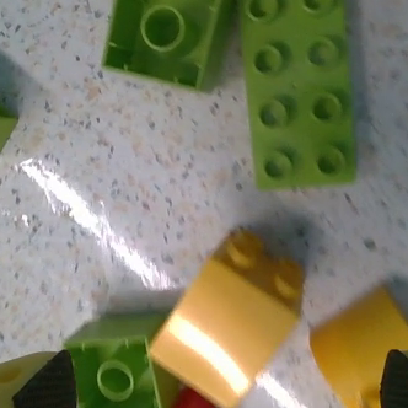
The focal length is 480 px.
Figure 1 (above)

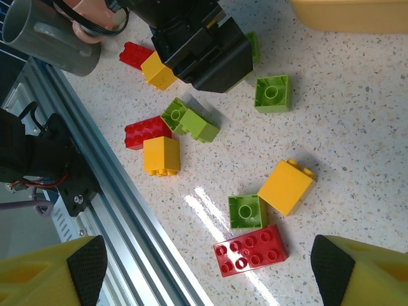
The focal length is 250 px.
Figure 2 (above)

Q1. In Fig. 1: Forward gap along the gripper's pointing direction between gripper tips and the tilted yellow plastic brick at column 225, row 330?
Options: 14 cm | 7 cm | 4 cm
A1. 4 cm

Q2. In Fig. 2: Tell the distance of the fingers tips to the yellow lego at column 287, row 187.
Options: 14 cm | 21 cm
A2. 14 cm

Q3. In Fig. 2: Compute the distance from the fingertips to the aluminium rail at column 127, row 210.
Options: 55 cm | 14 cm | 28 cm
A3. 28 cm

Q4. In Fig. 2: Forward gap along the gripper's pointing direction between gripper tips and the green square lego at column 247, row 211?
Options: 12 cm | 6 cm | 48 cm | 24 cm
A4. 12 cm

